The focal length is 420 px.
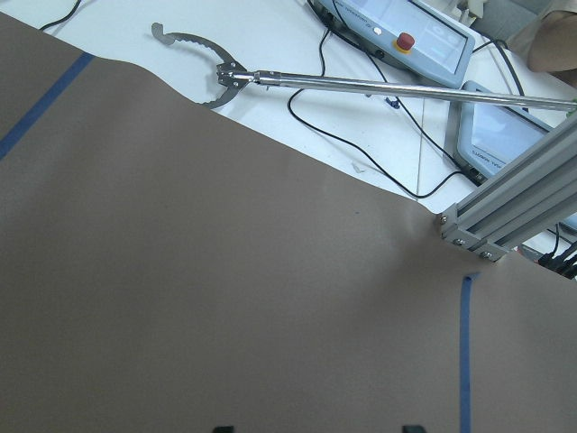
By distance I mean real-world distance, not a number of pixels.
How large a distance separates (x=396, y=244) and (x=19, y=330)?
0.986ft

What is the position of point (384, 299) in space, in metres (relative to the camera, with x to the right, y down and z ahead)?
(0.081, 0.068, 0.357)

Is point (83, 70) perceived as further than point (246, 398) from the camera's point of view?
Yes

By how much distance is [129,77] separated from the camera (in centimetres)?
37.7

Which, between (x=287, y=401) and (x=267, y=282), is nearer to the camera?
(x=287, y=401)

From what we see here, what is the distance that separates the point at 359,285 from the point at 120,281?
188 mm

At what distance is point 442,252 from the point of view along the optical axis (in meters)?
0.407

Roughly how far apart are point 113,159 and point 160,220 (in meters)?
0.064

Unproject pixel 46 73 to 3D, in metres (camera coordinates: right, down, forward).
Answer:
(-0.201, -0.121, 0.347)

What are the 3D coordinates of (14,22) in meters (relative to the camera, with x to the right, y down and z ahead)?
(-0.238, -0.171, 0.361)

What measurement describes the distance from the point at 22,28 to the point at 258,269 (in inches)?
11.55

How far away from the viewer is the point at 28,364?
242 millimetres

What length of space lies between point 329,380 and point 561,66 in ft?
2.957

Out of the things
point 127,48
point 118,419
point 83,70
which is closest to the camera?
point 118,419

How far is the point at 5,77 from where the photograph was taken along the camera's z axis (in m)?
0.332

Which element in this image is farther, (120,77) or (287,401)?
(120,77)

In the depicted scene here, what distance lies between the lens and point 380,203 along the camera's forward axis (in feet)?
1.347

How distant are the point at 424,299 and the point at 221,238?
187 millimetres

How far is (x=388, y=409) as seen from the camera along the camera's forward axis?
30.9cm

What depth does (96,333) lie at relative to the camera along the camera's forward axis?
0.264 metres

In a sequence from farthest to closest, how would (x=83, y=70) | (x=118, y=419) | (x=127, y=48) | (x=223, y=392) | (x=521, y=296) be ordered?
1. (x=127, y=48)
2. (x=521, y=296)
3. (x=83, y=70)
4. (x=223, y=392)
5. (x=118, y=419)

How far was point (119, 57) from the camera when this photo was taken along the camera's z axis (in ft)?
1.731

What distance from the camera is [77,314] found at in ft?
0.869
